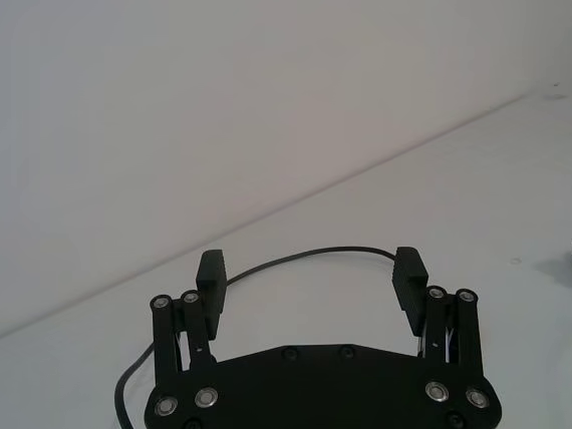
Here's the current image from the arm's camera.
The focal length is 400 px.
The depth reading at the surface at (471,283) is thirteen inches.
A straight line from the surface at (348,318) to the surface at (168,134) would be ten inches long.
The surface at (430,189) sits eighteen inches from the camera.
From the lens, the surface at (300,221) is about nineteen inches away.
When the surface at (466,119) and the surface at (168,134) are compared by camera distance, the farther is the surface at (466,119).
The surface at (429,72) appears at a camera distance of twenty-three inches.
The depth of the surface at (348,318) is thirteen inches.
